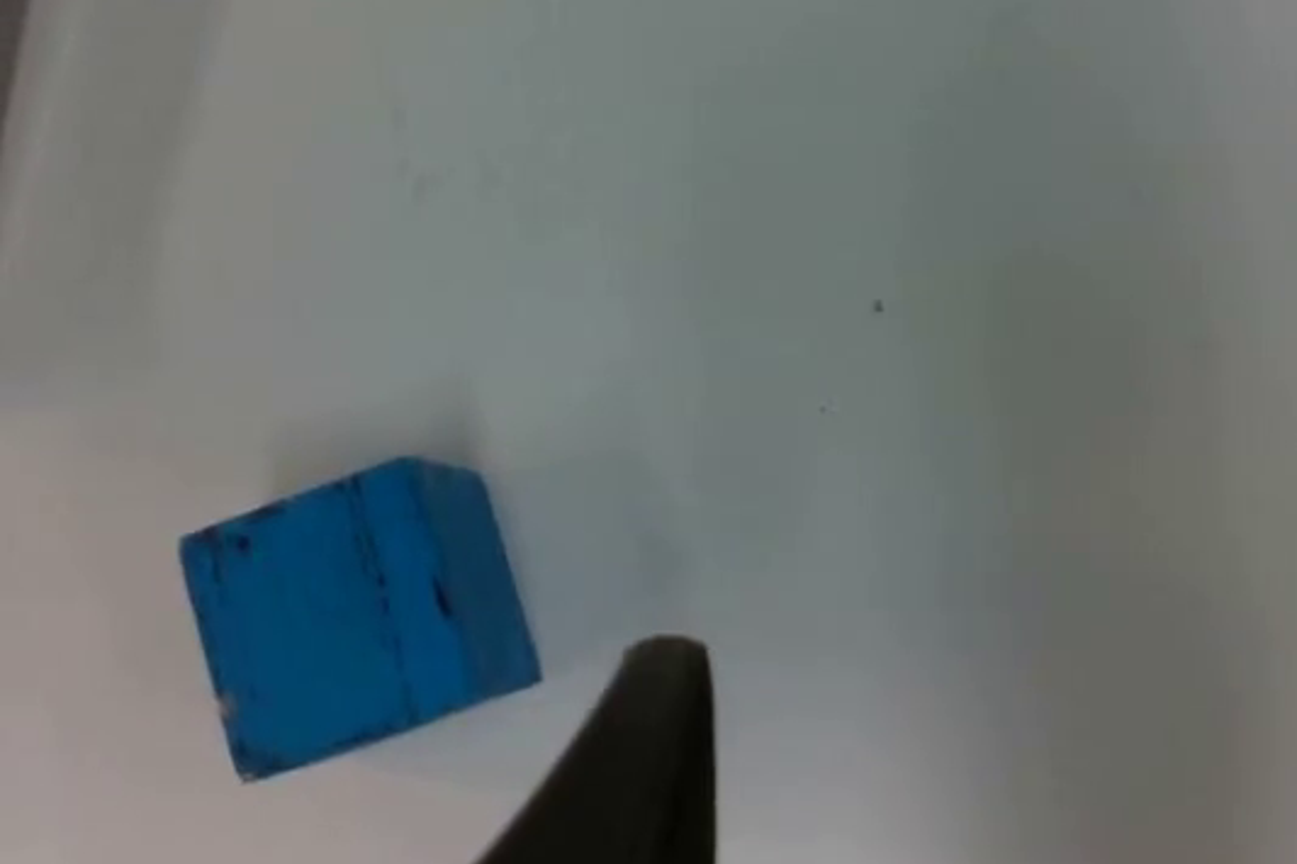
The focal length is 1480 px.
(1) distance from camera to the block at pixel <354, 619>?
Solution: Close to 28.7 cm.
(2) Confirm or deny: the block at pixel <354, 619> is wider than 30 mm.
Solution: yep
